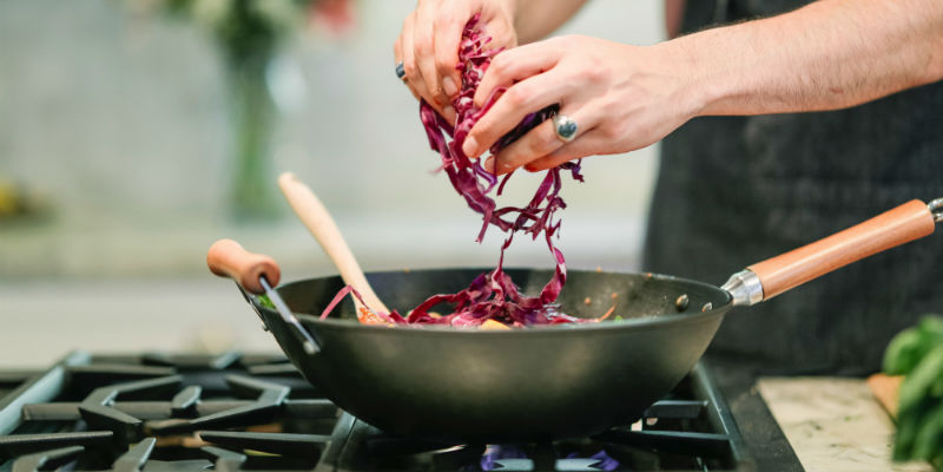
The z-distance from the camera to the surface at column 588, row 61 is 776 mm.
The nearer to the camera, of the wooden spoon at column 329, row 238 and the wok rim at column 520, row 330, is the wok rim.
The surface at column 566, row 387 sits 712 mm from the camera.
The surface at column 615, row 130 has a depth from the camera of 801 mm.
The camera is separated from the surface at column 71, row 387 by 944 mm.
